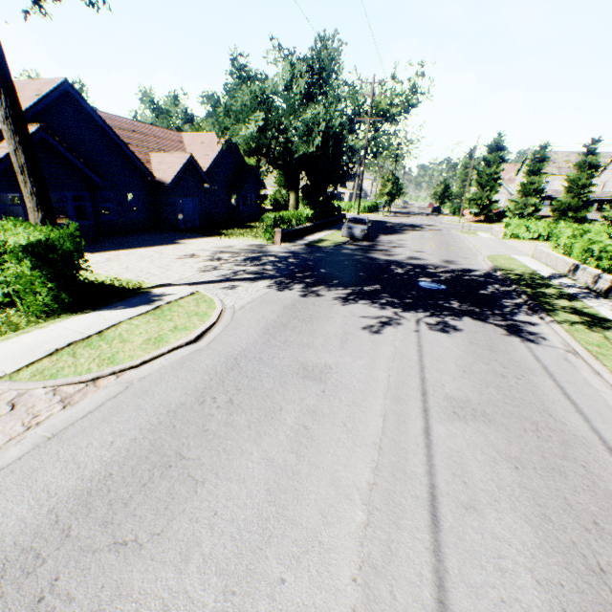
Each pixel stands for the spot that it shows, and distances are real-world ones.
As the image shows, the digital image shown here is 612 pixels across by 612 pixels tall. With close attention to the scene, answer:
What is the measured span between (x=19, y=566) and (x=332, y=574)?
9.59 feet

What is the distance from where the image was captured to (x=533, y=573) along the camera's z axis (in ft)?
10.00

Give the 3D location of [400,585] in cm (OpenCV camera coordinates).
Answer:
(89, 264, 289)

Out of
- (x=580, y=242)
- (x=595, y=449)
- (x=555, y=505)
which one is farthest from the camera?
(x=580, y=242)

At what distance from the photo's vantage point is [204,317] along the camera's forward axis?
8125 millimetres

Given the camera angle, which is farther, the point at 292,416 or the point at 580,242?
the point at 580,242

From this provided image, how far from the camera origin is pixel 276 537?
10.6ft

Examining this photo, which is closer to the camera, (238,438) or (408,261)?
(238,438)

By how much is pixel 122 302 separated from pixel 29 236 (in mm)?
2562

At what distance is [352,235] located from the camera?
74.5 ft

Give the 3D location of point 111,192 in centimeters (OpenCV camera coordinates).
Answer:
(-1194, -695, 1878)

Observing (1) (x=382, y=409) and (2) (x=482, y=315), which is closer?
(1) (x=382, y=409)

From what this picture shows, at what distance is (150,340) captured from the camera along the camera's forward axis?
6801 millimetres

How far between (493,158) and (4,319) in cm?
5329

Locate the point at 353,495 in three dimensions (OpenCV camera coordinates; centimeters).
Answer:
(57, 231, 372)

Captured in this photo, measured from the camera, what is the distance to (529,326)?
9.21 meters

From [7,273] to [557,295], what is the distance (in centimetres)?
1779

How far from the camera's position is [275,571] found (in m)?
2.94

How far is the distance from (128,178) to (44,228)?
48.9 feet

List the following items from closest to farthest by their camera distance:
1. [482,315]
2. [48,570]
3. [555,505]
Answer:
[48,570]
[555,505]
[482,315]

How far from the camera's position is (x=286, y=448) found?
434 cm

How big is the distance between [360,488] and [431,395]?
2589 millimetres

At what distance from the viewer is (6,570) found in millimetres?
2812
